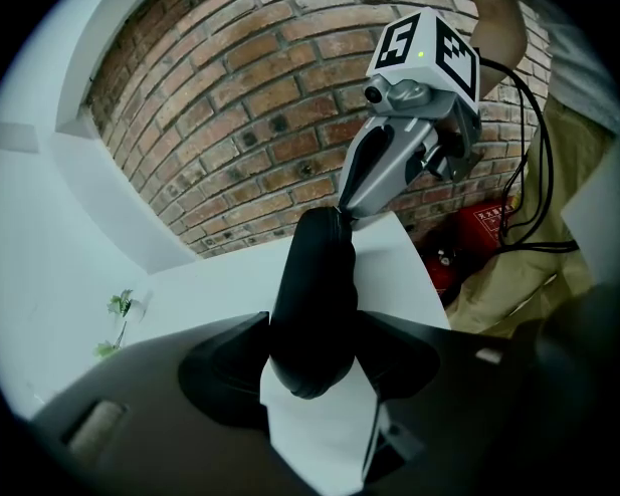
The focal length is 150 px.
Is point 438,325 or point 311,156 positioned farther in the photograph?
point 311,156

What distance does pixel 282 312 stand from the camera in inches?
4.14

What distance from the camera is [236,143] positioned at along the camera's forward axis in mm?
280

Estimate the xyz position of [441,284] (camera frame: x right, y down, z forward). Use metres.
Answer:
(0.417, 0.121, 0.391)

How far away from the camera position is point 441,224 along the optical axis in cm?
40.7

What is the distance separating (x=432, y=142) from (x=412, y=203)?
1.126 ft

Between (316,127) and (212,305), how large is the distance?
37.5cm

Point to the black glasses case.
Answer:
(313, 299)

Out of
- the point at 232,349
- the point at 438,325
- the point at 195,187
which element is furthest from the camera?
the point at 195,187

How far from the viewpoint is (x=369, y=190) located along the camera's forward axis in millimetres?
110

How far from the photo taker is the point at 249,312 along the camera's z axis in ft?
0.54

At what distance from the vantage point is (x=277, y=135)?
27.3cm

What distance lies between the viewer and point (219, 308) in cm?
18.2

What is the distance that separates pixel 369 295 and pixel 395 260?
46 mm

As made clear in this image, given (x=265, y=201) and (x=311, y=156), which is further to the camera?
(x=265, y=201)

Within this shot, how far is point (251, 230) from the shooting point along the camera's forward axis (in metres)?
0.47

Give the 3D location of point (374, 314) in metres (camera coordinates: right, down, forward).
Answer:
(0.045, 0.047, 0.098)

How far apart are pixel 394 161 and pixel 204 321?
277 mm
